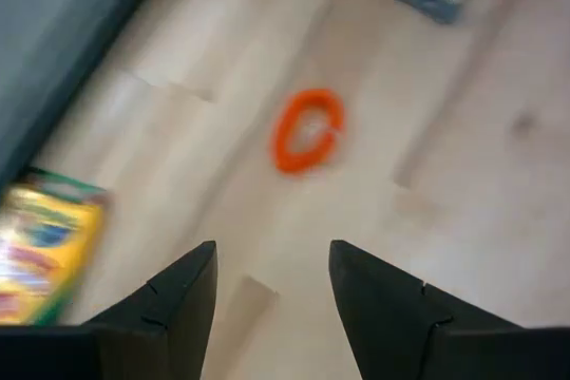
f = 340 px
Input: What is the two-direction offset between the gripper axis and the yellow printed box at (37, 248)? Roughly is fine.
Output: Left: 16 cm; down: 6 cm
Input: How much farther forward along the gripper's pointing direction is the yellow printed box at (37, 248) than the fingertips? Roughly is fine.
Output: 11 cm
